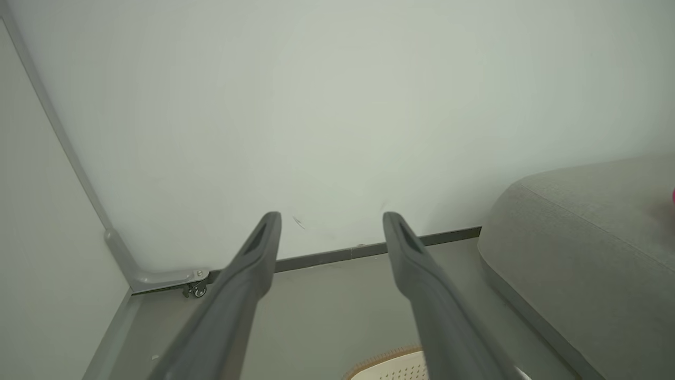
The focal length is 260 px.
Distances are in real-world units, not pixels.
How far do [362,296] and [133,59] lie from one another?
2.738ft

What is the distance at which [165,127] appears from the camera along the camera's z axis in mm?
614

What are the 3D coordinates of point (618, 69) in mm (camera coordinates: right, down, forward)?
(873, -409, 734)

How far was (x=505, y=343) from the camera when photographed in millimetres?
625

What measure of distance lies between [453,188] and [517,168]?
23.3 centimetres

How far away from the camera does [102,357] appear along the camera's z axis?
22.58 inches

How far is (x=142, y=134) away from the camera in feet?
2.005

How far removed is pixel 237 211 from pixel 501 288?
78.0 centimetres

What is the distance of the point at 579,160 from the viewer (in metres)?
0.889

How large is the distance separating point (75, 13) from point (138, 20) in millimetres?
130

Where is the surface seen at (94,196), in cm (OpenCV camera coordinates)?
(-63.3, -1.3, 63.8)

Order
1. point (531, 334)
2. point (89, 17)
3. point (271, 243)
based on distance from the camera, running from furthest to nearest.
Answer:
point (531, 334)
point (89, 17)
point (271, 243)

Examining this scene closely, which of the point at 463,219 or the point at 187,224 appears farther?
the point at 463,219

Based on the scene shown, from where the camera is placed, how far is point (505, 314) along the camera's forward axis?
700 millimetres

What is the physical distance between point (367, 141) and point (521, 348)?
664mm

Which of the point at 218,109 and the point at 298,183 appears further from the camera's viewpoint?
the point at 298,183

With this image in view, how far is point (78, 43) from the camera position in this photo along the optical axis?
510 millimetres

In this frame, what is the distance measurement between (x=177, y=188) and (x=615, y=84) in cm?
136.7

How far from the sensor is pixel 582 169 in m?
0.612

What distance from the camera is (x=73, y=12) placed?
0.486 m

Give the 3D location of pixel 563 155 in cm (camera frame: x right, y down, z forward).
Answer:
(79.4, -16.2, 86.7)

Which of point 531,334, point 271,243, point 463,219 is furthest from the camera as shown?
point 463,219

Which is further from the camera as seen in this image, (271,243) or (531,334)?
(531,334)
